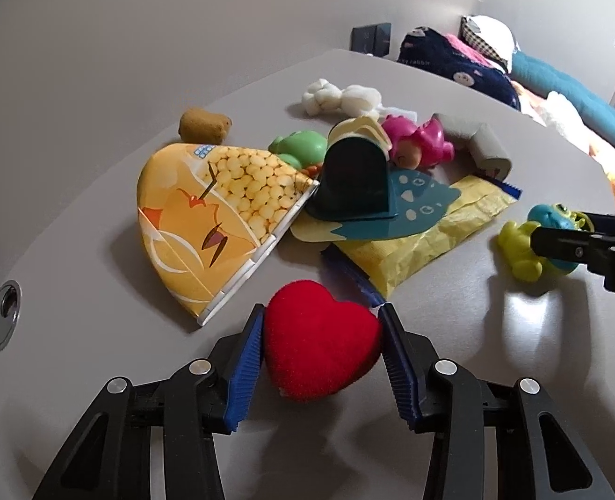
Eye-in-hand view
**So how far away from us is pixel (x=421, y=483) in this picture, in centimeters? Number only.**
8.9

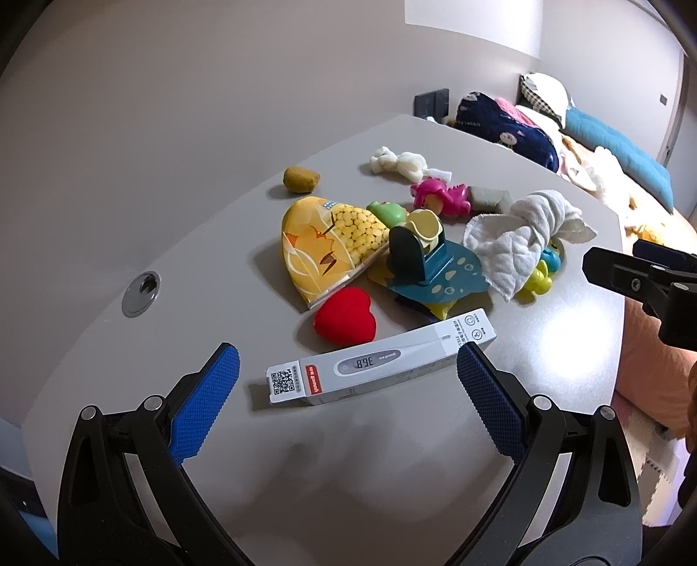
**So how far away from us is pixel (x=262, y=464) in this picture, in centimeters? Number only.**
14.9

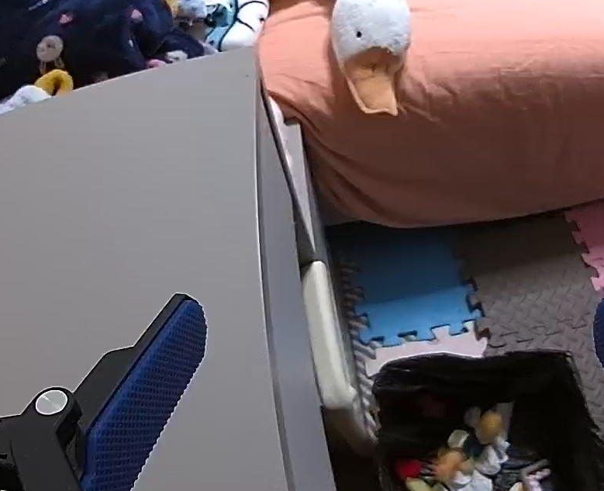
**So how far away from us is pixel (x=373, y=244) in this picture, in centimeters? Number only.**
108.8

